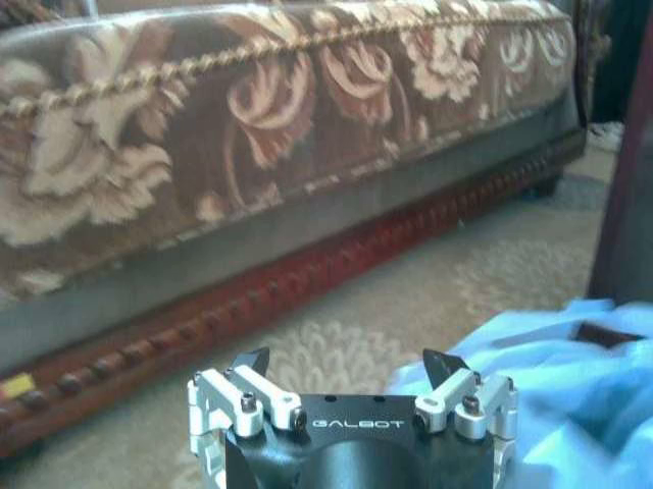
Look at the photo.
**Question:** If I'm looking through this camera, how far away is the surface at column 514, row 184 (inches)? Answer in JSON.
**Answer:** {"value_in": 39.2}

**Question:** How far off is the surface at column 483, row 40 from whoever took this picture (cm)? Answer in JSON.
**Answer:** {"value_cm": 68.5}

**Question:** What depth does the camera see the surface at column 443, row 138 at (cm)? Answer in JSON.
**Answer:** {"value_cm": 65.1}

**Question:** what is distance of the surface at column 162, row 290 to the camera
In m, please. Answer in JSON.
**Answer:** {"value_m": 0.515}

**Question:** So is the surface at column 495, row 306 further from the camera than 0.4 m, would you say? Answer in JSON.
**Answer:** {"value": true}

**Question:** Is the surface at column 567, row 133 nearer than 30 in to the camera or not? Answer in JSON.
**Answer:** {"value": false}

